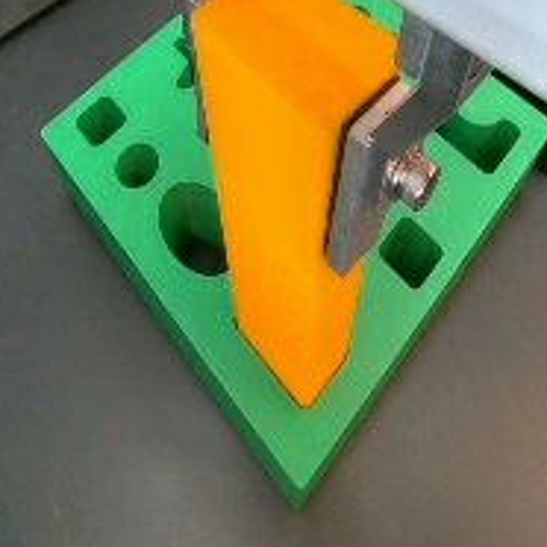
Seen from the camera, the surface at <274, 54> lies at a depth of 116 millimetres.
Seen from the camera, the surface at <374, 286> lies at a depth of 247 millimetres.
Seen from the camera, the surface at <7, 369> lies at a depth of 280 millimetres.
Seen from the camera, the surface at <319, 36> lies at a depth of 118 millimetres.
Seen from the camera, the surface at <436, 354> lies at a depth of 284 millimetres.
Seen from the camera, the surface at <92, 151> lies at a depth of 281 millimetres.
